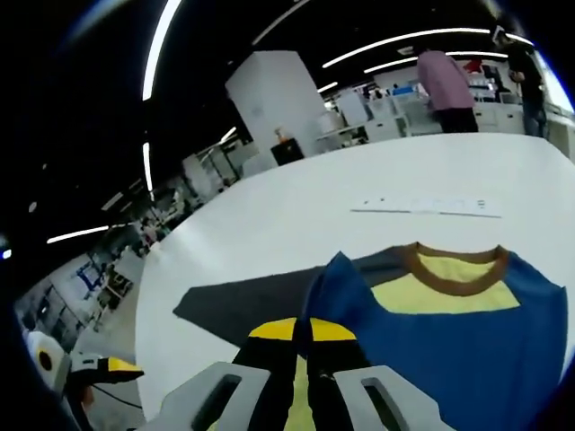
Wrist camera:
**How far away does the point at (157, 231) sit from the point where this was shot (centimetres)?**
It's roughly 371.9 centimetres from the lens.

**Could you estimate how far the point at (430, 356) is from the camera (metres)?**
Roughly 0.103 metres.

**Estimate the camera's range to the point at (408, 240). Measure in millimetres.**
Estimated at 234 millimetres.

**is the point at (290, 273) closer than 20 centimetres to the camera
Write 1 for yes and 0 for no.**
0

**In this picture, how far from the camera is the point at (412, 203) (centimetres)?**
Roughly 29.4 centimetres.

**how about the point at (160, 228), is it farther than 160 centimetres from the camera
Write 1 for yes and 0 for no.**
1

